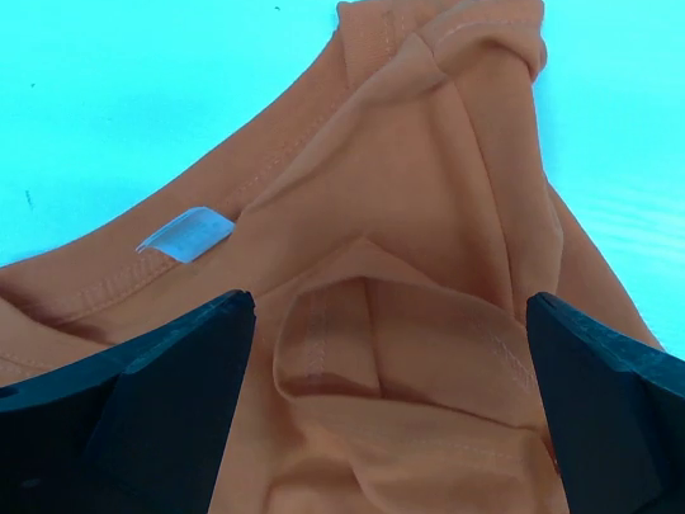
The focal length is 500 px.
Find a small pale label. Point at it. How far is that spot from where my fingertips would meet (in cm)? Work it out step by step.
Where the fingertips would meet: pixel (390, 296), depth ~ 14.9 cm
Small pale label: pixel (185, 234), depth ~ 18.4 cm
Ahead = object depth - fingertip depth = 18.4 - 14.9 = 3.5 cm
Right of the fingertips ~ -7.7 cm
Down from the fingertips ~ -1.9 cm
Distance = sqrt(ahead**2 + right**2 + down**2) = sqrt(3.5**2 + (-7.7)**2 + (-1.9)**2) = 8.7 cm
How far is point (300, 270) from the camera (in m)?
0.186
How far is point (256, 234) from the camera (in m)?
0.184
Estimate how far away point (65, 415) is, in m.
0.067
